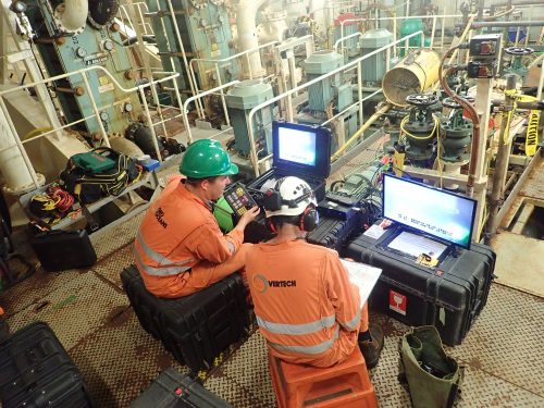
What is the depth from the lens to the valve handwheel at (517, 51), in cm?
329.1
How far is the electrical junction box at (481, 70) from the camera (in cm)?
271.9
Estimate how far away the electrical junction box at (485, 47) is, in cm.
265.2
